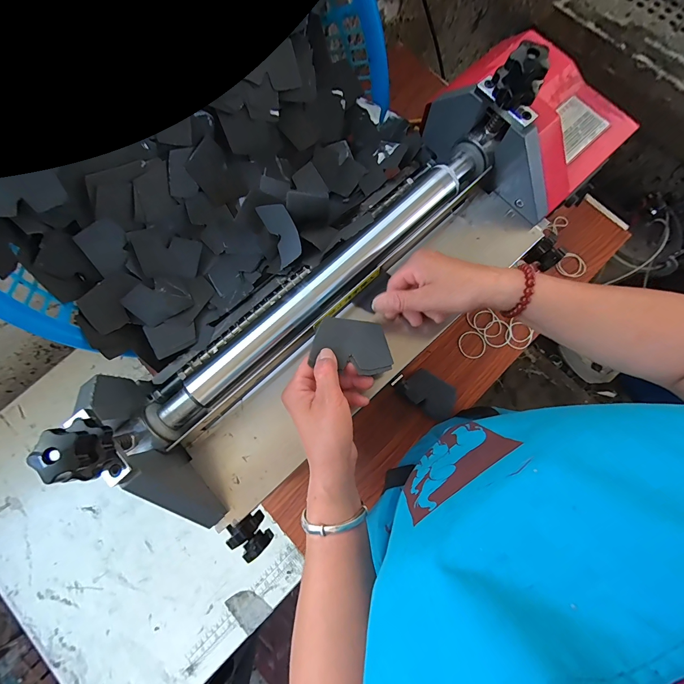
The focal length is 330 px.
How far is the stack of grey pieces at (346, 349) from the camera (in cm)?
34.7
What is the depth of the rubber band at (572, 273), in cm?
61.9
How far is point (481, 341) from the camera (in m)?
0.588
